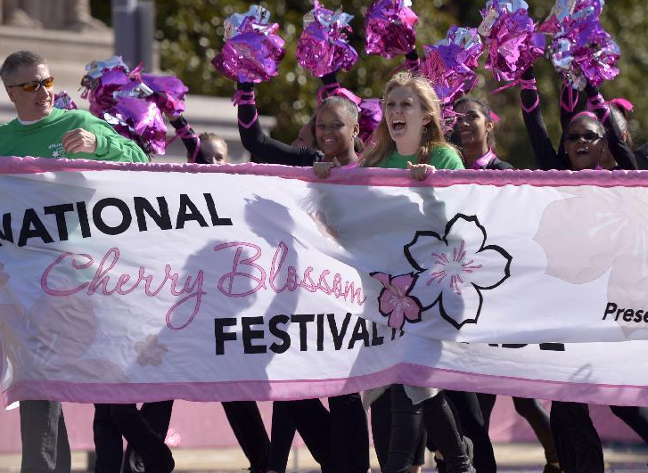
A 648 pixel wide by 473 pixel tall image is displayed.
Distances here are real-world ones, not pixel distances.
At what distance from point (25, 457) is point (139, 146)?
255 centimetres

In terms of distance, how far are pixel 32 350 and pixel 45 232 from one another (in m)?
0.52

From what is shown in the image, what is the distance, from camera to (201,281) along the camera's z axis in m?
15.2

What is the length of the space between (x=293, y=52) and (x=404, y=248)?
28.5 metres

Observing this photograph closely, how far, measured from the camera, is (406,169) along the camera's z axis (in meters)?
15.2

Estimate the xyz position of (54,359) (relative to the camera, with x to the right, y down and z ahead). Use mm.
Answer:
(-1145, 523, 14955)

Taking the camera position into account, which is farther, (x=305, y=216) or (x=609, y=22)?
(x=609, y=22)

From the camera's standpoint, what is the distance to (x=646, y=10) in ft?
206

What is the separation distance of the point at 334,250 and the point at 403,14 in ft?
11.2

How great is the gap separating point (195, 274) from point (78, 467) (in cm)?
702

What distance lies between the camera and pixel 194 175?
15370mm

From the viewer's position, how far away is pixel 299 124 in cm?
4425

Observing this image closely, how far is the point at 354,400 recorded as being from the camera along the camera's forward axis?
1608cm

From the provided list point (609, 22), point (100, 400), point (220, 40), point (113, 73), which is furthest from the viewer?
point (609, 22)

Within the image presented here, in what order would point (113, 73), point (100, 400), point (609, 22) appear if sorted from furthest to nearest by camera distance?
point (609, 22) > point (113, 73) > point (100, 400)

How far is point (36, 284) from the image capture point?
14964 mm

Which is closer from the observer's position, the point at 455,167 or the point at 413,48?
the point at 455,167

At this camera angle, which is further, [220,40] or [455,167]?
[220,40]

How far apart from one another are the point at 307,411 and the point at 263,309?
1505 millimetres

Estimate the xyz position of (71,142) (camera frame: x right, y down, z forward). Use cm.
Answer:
(-110, -41, 1531)

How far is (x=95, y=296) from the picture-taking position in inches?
592

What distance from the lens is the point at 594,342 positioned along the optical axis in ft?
50.1

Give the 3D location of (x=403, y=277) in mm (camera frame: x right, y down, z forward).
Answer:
(344, 178, 15241)
